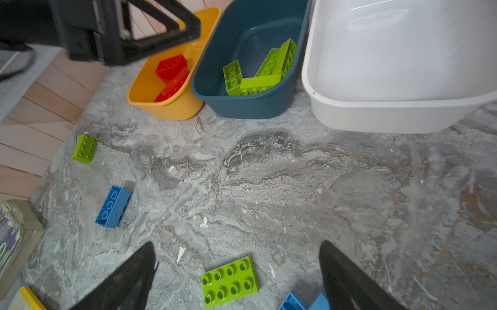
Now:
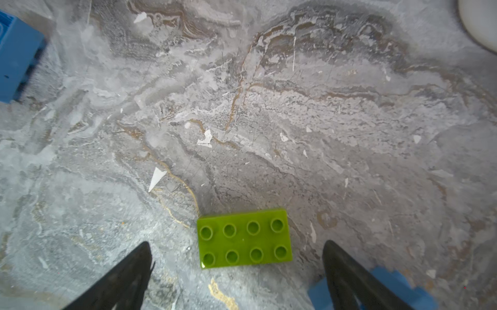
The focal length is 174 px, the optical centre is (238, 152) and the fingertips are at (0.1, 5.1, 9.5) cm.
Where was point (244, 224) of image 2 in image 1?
[224, 270]
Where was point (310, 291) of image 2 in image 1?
out of view
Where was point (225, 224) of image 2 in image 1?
[214, 273]
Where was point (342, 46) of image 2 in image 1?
[265, 152]
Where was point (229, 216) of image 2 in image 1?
[218, 268]
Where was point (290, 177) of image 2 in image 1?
[251, 234]
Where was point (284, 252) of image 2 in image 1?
[249, 285]
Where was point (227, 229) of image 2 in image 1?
[216, 276]
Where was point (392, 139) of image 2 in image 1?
[304, 195]
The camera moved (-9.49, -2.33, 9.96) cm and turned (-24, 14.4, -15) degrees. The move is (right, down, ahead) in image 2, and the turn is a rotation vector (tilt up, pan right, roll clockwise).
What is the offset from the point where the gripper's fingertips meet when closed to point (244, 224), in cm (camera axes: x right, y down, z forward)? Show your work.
In image 1: (224, 270)
Lens distortion: small
Without the rotation = (224, 270) rotated by (24, -14.4, 15) degrees = (165, 176)
Parallax in x = 165 − 244 = -79 px
Pixels from centre = 165 − 238 = -73 px
Depth = (focal length × move right − pixels from centre × move ahead) ÷ parallax = (174 × (-9.49) − (-73) × 9.96) ÷ (-79) = (-1651.26 − (-727.08)) ÷ (-79) = -924.18 ÷ (-79) = 11.7 cm
Right of the camera ≈ 0.4 cm
Down from the camera ≈ 4.5 cm
From the fingertips = (right, down, depth) − fingertips = (0.4, 4.5, 11.7) − (0.1, 5.1, 9.5) = (0.3, -0.6, 2.2) cm
If I closed now, would that point be between the fingertips? no
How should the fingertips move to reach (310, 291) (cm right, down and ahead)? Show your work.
In image 1: out of view, so can't triangulate
Estimated depth ≈ 11.9 cm
Right of the camera ≈ 5.0 cm
Down from the camera ≈ 8.9 cm
From the fingertips = (right, down, depth) − fingertips = (5.0, 8.9, 11.9) − (0.1, 5.1, 9.5) = (4.9, 3.8, 2.4) cm
If I closed now, would that point be between the fingertips? no
